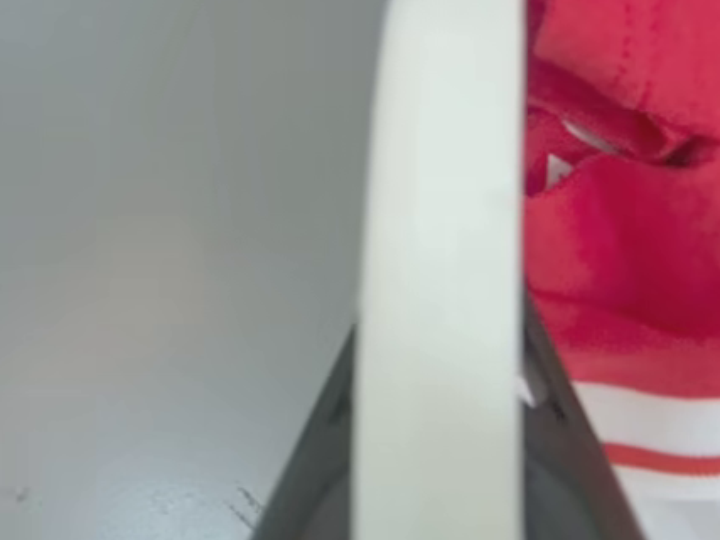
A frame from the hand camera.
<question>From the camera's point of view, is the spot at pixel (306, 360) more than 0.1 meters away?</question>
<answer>Yes</answer>
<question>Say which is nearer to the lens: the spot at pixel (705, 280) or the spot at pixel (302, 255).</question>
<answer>The spot at pixel (705, 280)</answer>
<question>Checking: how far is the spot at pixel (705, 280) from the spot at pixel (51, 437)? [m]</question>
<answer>0.16 meters</answer>
